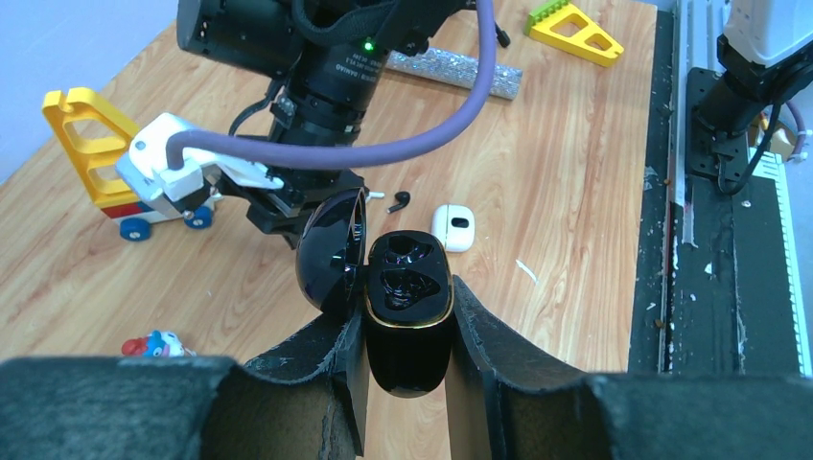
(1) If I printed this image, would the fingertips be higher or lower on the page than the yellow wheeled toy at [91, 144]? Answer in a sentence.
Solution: In the image, the fingertips appear lower than the yellow wheeled toy at [91, 144].
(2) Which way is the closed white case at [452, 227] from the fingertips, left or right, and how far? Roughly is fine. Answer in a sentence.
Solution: The side offset from the fingertips to the closed white case at [452, 227] works out to 4 centimetres to the right.
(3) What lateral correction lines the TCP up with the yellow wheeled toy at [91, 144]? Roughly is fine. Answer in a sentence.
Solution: Relative to the jaws, the side-to-side position of the yellow wheeled toy at [91, 144] is 27 centimetres to the left.
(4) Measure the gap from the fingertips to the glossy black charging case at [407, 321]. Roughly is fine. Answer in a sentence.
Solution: Distance from the claw tips to the glossy black charging case at [407, 321] is estimated at 5 centimetres.
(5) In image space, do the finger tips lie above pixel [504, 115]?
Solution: No.
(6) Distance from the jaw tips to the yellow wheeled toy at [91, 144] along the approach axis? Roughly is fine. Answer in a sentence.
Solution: The remaining forward travel before the fingers are even with the yellow wheeled toy at [91, 144] is 20 centimetres.
